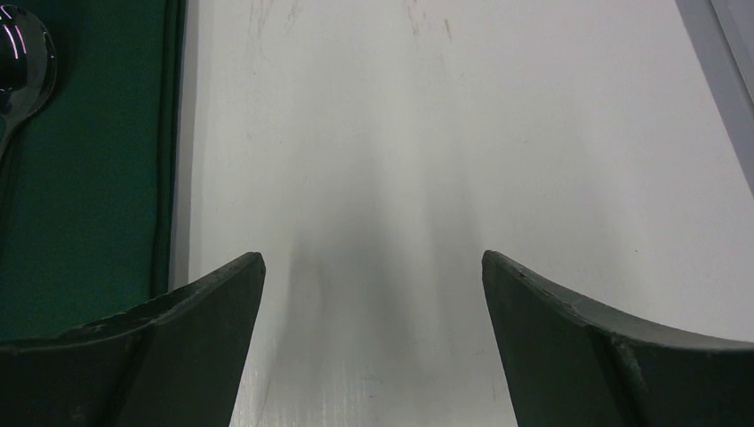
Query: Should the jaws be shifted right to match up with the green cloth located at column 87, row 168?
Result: Nope
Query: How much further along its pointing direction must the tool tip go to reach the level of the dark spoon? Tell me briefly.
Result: About 3.7 inches along the axis.
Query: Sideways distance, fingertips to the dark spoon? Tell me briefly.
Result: 6.4 inches to the left, more or less.
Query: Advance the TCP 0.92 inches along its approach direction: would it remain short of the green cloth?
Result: Yep
